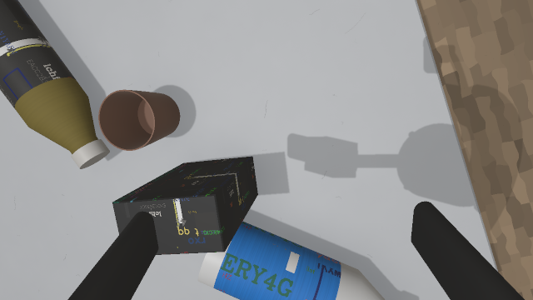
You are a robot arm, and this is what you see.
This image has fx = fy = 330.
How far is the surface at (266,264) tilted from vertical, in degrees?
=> 52
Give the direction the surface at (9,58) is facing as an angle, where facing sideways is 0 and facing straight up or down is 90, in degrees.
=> 67
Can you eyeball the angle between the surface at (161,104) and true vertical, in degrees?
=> 4
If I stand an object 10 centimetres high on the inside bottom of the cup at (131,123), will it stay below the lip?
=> Nope.
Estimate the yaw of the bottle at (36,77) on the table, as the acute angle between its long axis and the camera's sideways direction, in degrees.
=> 55
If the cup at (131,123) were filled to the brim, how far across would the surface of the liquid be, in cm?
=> 5
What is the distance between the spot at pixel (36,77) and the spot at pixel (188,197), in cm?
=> 19
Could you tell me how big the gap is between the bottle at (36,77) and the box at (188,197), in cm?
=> 6
